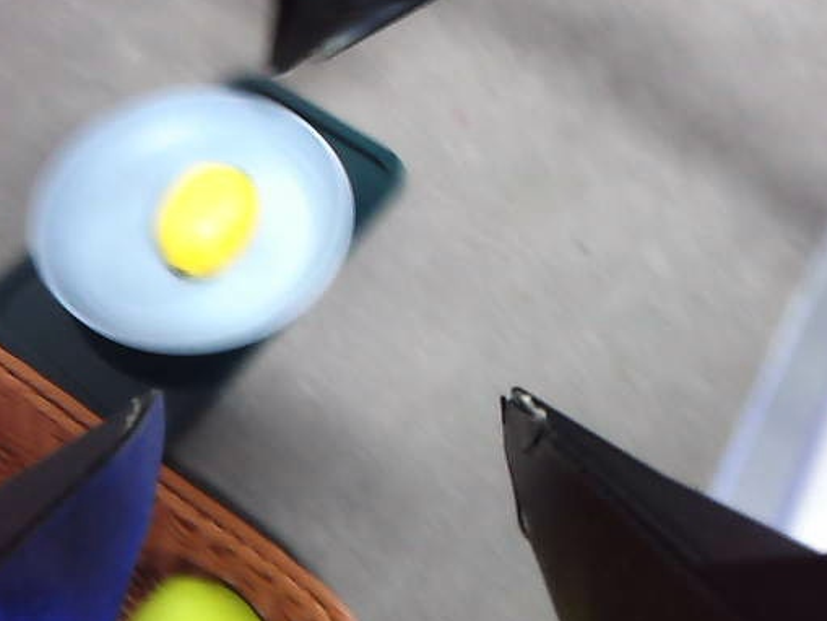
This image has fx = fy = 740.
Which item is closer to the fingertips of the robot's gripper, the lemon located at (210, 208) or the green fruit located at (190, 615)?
green fruit
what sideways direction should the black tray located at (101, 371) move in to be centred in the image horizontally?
right
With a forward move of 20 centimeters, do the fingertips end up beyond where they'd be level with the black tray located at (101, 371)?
No
